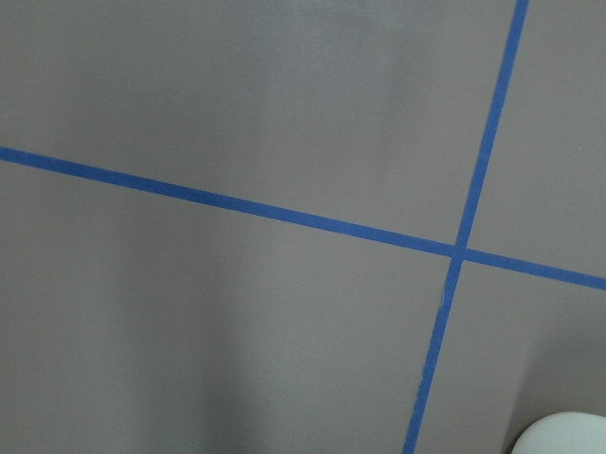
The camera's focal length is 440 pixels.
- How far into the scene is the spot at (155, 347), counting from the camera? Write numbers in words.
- Three hundred forty-six millimetres.
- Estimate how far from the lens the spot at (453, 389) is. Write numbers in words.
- Three hundred sixty-six millimetres.
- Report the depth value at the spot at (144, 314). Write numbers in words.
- Three hundred forty-three millimetres.
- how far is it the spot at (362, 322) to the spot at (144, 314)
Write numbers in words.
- One hundred seventy-three millimetres.
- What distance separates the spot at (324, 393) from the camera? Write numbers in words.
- Three hundred fifty-eight millimetres.
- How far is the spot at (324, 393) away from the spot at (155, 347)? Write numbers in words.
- One hundred forty millimetres.
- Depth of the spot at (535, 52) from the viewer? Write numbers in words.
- Three hundred forty-five millimetres.
